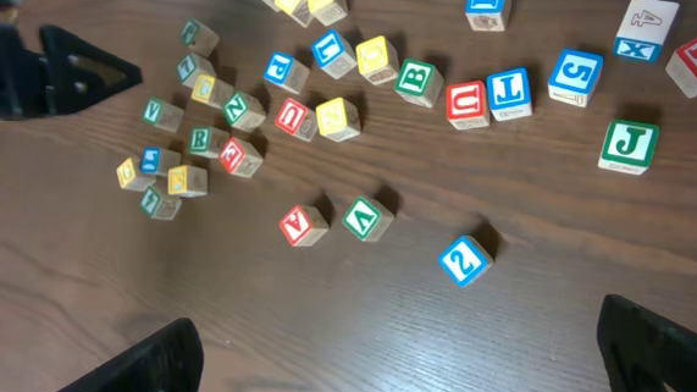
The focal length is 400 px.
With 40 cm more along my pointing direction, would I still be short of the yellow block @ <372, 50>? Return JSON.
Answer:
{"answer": false}
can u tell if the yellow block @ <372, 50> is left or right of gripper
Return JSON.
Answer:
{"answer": "left"}
